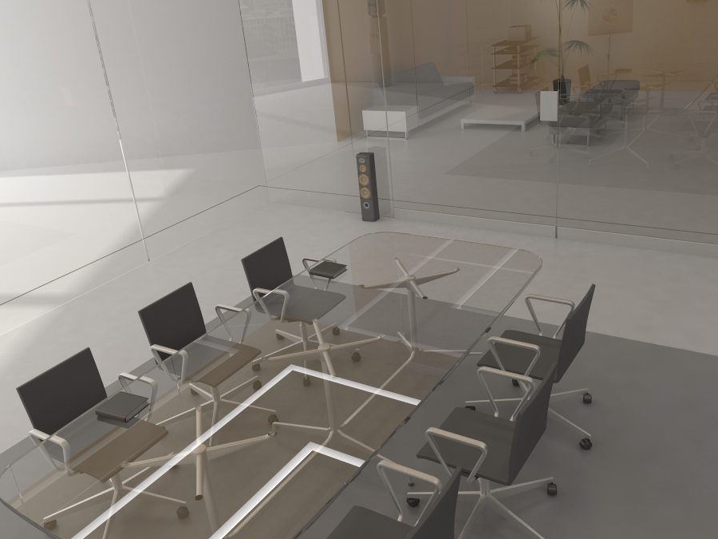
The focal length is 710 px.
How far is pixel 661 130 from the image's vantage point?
5635mm

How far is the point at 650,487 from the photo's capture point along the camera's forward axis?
3486mm

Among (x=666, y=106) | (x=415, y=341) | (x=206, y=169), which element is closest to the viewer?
(x=415, y=341)

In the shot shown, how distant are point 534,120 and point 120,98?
12.1 ft

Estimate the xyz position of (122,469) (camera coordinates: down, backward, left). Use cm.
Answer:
(80, -284, 95)

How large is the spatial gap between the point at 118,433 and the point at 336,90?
489 cm

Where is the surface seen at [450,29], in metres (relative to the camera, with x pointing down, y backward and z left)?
(-2.12, -6.25, -0.81)

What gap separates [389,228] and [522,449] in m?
4.31

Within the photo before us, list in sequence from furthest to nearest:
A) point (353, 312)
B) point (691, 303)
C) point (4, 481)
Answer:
point (691, 303) > point (353, 312) > point (4, 481)

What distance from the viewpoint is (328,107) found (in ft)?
24.0

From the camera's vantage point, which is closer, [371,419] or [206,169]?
[371,419]

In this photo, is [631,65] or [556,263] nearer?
[631,65]

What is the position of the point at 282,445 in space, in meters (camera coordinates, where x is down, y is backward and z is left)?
(0.72, -2.88, 0.31)

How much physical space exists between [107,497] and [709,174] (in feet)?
16.3

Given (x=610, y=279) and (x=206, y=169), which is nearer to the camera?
(x=610, y=279)

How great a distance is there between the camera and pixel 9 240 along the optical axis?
5671mm

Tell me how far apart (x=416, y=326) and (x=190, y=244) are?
413cm

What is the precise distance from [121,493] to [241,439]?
51 cm

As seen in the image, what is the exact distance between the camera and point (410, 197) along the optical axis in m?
7.17

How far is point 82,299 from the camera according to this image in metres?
6.24

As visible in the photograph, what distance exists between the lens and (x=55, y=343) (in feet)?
18.0

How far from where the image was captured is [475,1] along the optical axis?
6.04m

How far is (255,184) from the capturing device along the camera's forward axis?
8.07 meters
